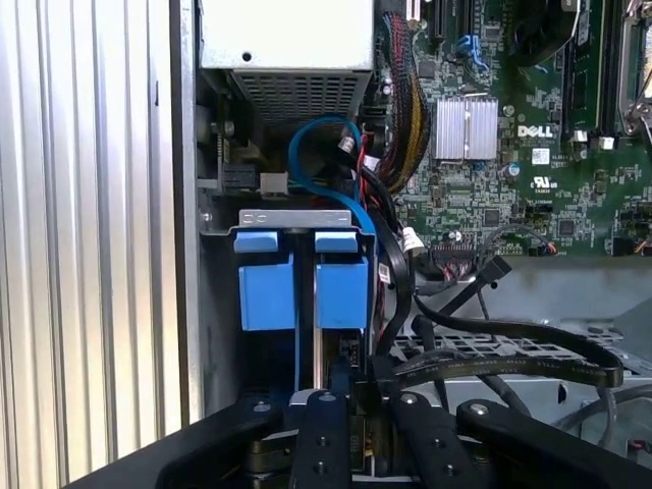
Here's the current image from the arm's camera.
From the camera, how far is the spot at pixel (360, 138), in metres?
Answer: Roughly 0.205 metres.
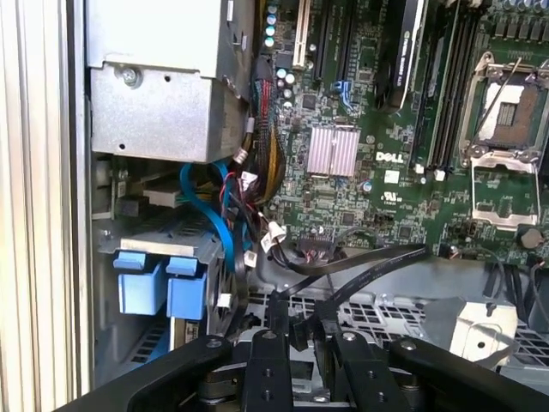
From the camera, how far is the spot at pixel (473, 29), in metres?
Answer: Roughly 0.287 metres.
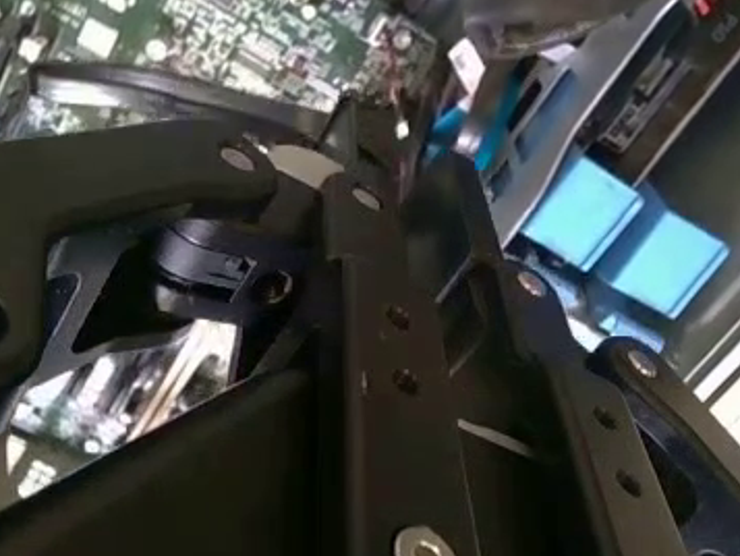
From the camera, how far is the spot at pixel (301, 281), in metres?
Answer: Roughly 0.113 metres.
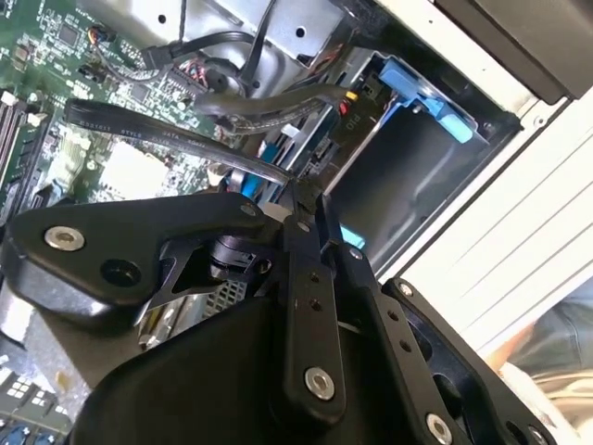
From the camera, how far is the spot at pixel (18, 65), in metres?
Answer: Roughly 0.270 metres.
